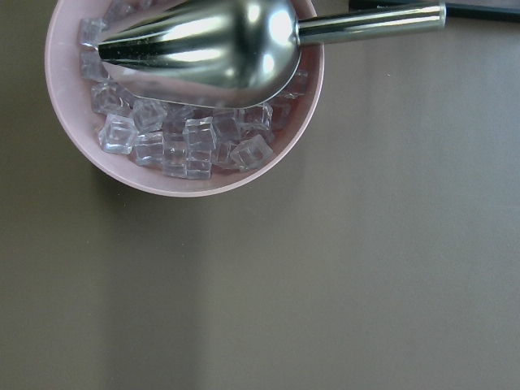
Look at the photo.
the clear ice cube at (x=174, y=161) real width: 19 mm.
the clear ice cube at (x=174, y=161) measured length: 30 mm.
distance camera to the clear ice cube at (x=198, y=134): 304 mm.
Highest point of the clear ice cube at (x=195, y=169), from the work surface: 50 mm.
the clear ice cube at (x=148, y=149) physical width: 24 mm.
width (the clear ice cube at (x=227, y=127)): 20 mm.
